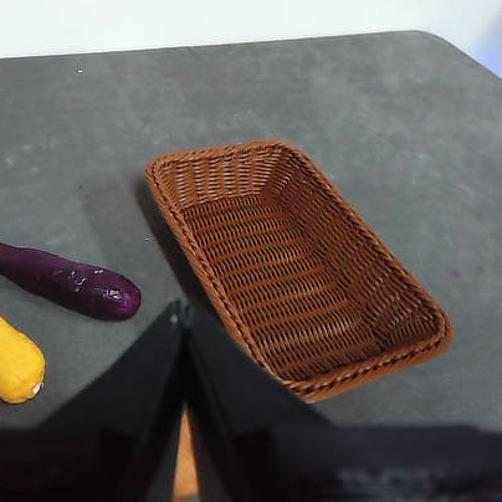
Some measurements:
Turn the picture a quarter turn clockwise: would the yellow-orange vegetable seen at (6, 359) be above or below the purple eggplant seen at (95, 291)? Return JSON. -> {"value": "above"}
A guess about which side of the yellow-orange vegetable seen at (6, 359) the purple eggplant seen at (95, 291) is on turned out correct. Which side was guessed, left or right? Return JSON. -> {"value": "right"}
